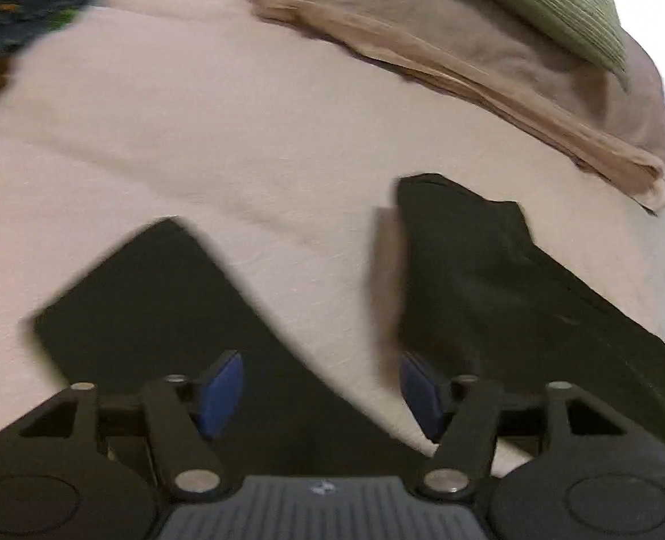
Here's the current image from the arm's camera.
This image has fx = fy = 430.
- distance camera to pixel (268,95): 45.4 centimetres.
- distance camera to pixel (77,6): 44.2 centimetres.
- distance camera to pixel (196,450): 7.2 centimetres.
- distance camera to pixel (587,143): 55.6 centimetres.
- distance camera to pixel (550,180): 52.7 centimetres.
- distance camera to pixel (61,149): 34.3 centimetres.
